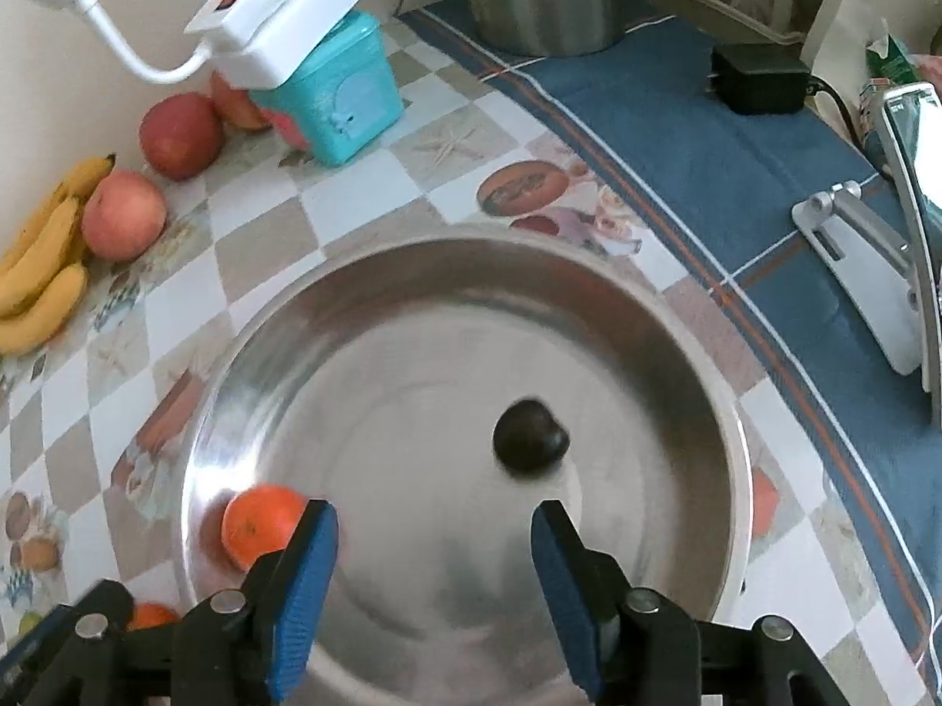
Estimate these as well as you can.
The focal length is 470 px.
Query: If the camera were level and pointing due south, would the orange near (260,520) be toward the west or east?
Result: East
Query: If columns are counted from the image's left edge, is the orange near (260,520)'s column number minus the small dark fruit near (529,440)'s positive or negative?
Result: Negative
